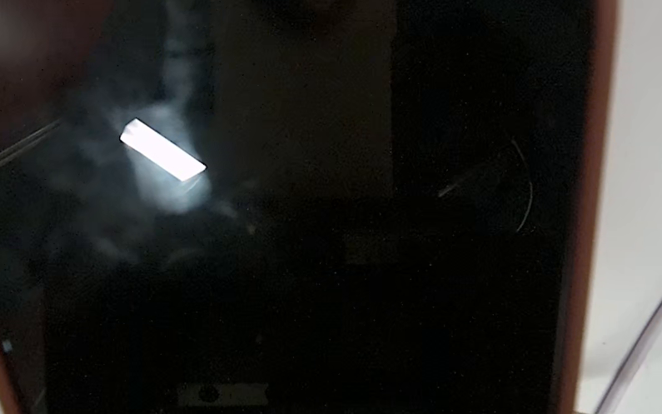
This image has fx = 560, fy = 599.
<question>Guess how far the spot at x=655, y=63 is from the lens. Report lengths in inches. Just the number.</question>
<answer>6.7</answer>
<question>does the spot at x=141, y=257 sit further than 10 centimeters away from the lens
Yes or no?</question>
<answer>No.</answer>
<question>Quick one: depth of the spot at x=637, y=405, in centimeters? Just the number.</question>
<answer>20.1</answer>
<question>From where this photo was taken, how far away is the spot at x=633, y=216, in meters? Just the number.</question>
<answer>0.181</answer>
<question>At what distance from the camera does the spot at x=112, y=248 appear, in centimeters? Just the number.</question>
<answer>6.7</answer>
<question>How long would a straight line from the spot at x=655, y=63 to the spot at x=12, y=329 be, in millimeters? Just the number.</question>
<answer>177</answer>
